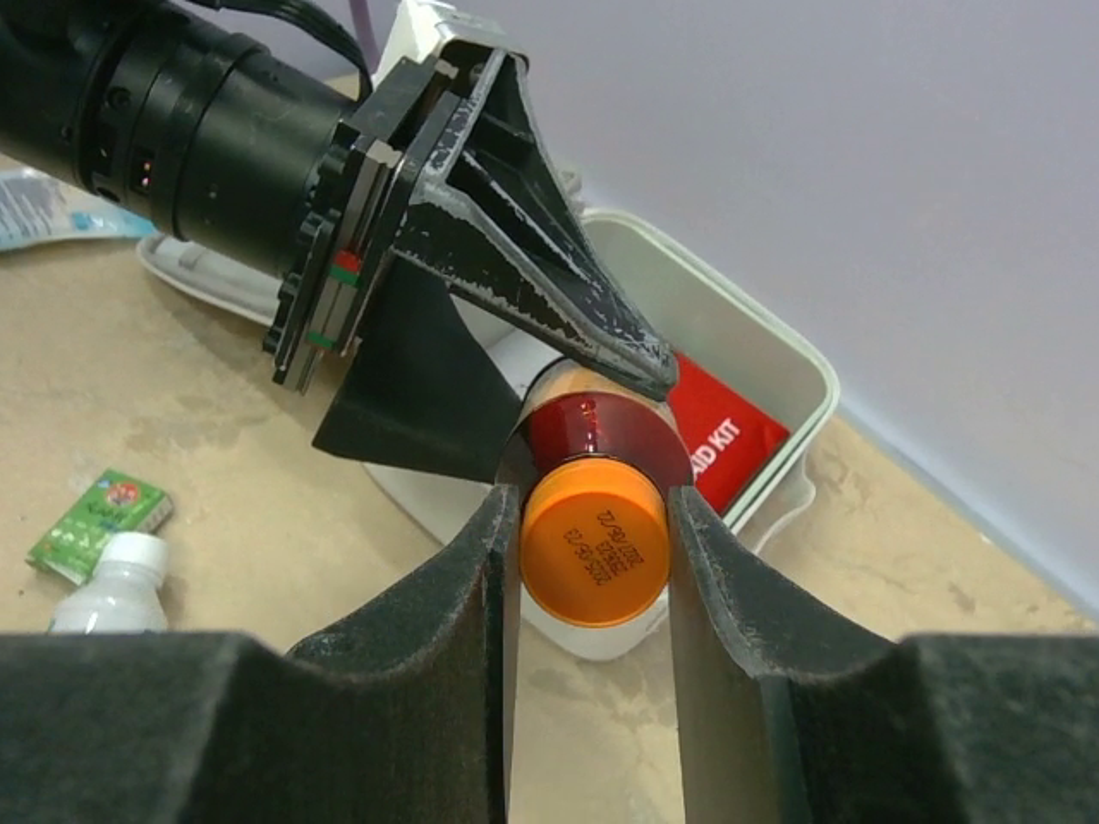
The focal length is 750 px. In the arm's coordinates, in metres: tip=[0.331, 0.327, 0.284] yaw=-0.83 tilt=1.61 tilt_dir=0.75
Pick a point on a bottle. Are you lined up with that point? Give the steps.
Bottle: pixel (598, 462)
Where the gripper would land if lowered straight down: (596, 500)
Error right in the picture ≈ -0.003 m
Error up in the picture ≈ 0.001 m
Picture right, in the arm's axes = (cos(yaw), sin(yaw)) = (cos(-0.83), sin(-0.83)) = (0.675, -0.738)
Picture up, in the arm's axes = (-sin(yaw), cos(yaw)) = (0.738, 0.675)
Move = error right × picture right + error up × picture up = -0.003 × (0.675, -0.738) + 0.001 × (0.738, 0.675) = (-0.001, 0.003) m
New position = tip + move = (0.331, 0.327) + (-0.001, 0.003) = (0.330, 0.330) m
Length of the move = √((-0.001)² + 0.003²) = 0.003 m
Lined up (within 0.02 m)? 0.003 < 0.02, so yes
